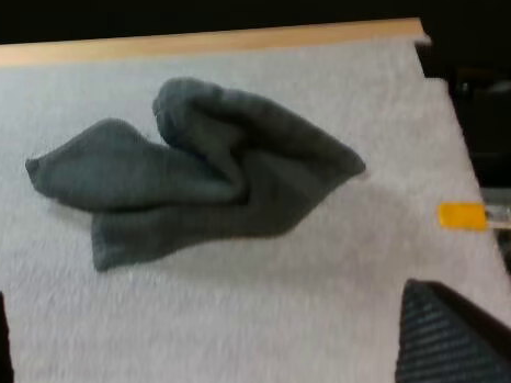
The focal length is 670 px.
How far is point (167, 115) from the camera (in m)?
0.532
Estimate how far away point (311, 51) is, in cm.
74.5
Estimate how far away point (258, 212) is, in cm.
52.4
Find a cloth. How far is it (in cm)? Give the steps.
Position in the image: (246, 167)
Edges: (156, 99), (233, 237)
Apparent size = sqrt((233 - 156)**2 + (237 - 99)**2) = 158 px
Physical size ~ 12.9 cm
Distance from the camera = focal length * physical size / apparent size = 670 * 12.9 / 158 = 54.7 cm
